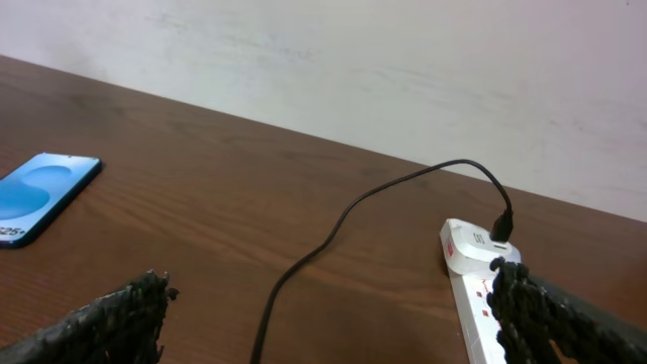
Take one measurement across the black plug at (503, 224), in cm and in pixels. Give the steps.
True size ≈ 3.5 cm
Endpoints: (498, 241), (508, 209)
Size in pixels = √((508 − 498)² + (241 − 209)²) = 34 px
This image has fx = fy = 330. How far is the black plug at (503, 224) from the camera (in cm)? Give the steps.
Depth = focal length × true size ÷ size in pixels = 330 × 3.5 ÷ 34 = 34.0 cm
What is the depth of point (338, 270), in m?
0.335
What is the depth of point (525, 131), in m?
0.557
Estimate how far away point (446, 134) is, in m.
0.586
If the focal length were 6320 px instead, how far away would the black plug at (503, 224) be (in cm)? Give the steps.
Depth = focal length × true size ÷ size in pixels = 6320 × 3.5 ÷ 34 = 650.6 cm
